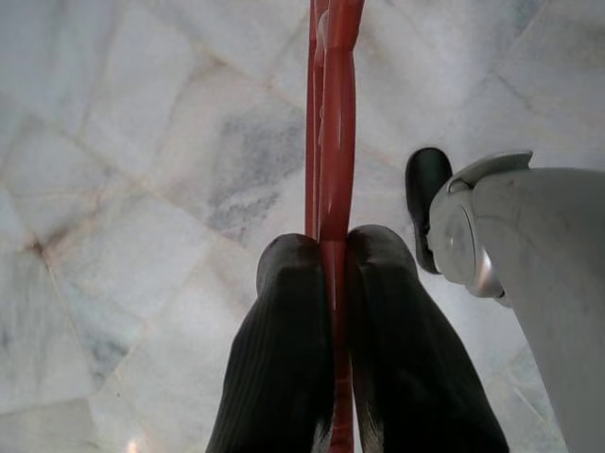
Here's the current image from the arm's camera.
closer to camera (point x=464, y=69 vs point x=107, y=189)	Point x=464, y=69
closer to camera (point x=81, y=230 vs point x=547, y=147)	Point x=547, y=147
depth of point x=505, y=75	554 millimeters
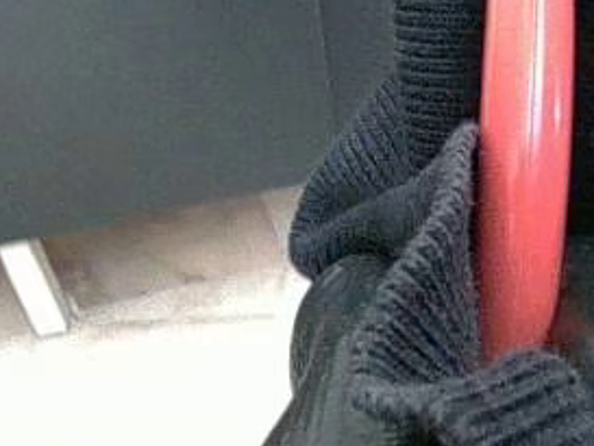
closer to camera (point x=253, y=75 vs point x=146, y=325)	Point x=253, y=75
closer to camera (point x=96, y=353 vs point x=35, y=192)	Point x=35, y=192
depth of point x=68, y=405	1062 millimeters
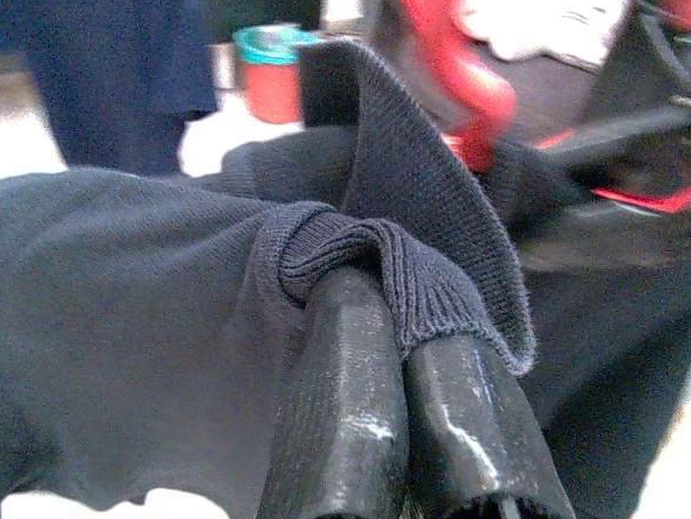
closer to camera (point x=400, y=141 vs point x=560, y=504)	Point x=560, y=504
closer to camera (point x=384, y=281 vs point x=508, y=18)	Point x=384, y=281
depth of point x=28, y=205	139 millimeters
